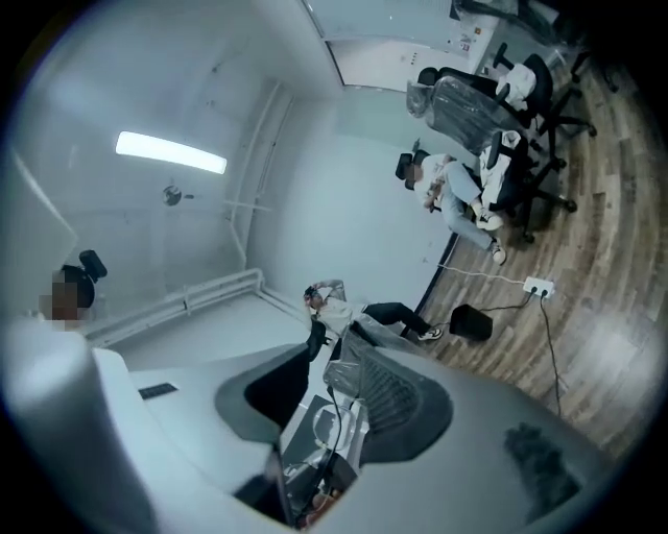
For pixel x=428, y=250 and pixel x=473, y=201, whose distance to the camera is larger?
Answer:
Pixel x=428, y=250.
which is deeper pixel x=330, y=336 or pixel x=404, y=340
Answer:
Pixel x=330, y=336.
What is the distance between the camera and pixel x=232, y=287?
Answer:
About 7 feet.
How far away from the viewer does pixel x=428, y=199 sit?
Answer:
About 5 feet.
Not the pixel distance, the real one: how far is pixel x=473, y=201 from pixel x=404, y=340?
Answer:
About 4 feet.
Can you tell how far pixel x=271, y=215 is from the camera?
Answer:
About 9 feet.
How far apart are pixel x=330, y=336 and pixel x=232, y=287 in real space, point to point?
Answer:
About 6 feet.
What's the as-the-crow-flies distance from pixel x=428, y=250 to pixel x=271, y=215?
Answer:
About 9 feet.
